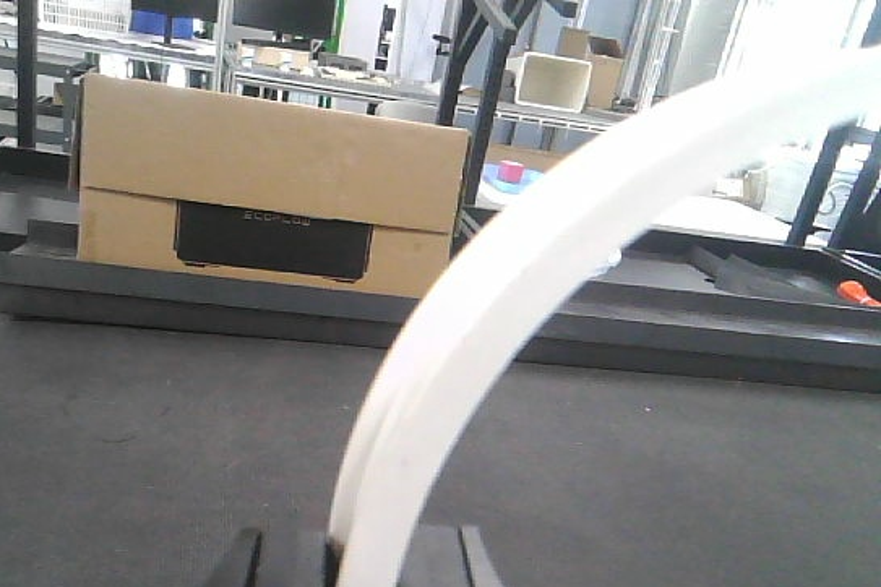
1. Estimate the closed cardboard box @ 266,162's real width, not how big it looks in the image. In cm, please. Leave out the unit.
20.6
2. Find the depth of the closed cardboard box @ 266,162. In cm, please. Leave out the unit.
93.3
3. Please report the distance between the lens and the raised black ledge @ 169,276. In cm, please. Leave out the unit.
93.6
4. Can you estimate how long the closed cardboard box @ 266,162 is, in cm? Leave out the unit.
44.6
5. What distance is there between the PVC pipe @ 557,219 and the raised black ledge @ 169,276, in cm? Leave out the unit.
88.2
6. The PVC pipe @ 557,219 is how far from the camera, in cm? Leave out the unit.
8.6
